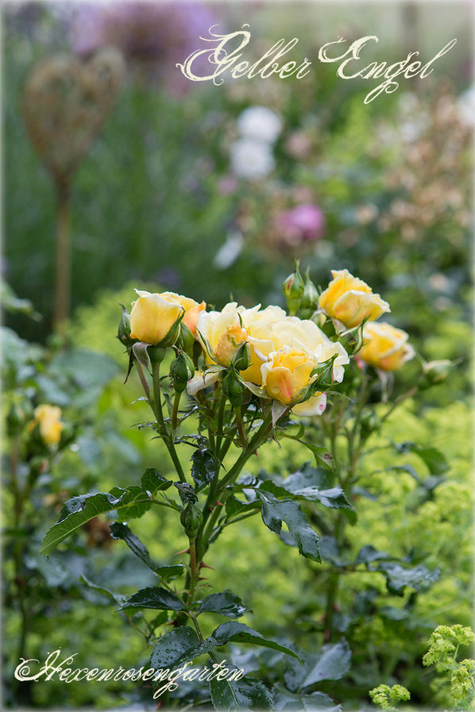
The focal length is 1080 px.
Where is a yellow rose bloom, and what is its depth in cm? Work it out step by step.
Location: (271, 336)
Edges: (198, 321), (347, 354)
Span in pixels = √((347 − 198)² + (354 − 321)²) = 153 px
Real span ≈ 7.3 cm
Distance from the camera = focal length × real span / span in pixels = 1080 × 7.3 / 153 = 51.5 cm
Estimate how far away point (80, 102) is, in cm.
122.6
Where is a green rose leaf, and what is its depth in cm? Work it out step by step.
Location: (93, 509)
Edges: (41, 541), (144, 492)
Span in pixels = √((144 − 41)² + (541 − 492)²) = 114 px
Real span ≈ 5.5 cm
Distance from the camera = focal length × real span / span in pixels = 1080 × 5.5 / 114 = 52.1 cm
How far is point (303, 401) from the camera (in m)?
0.509
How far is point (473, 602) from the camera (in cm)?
70.9
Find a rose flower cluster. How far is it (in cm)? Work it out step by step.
Location: (267, 340)
Edges: (121, 340), (405, 338)
Span in pixels = √((405 − 121)² + (340 − 338)²) = 284 px
Real span ≈ 13.6 cm
Distance from the camera = focal length × real span / span in pixels = 1080 × 13.6 / 284 = 51.7 cm
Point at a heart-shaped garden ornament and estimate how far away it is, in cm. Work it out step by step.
Location: (69, 105)
Edges: (45, 164), (101, 50)
Span in pixels = √((101 − 45)² + (164 − 50)²) = 127 px
Real span ≈ 14.5 cm
Distance from the camera = focal length × real span / span in pixels = 1080 × 14.5 / 127 = 123.3 cm
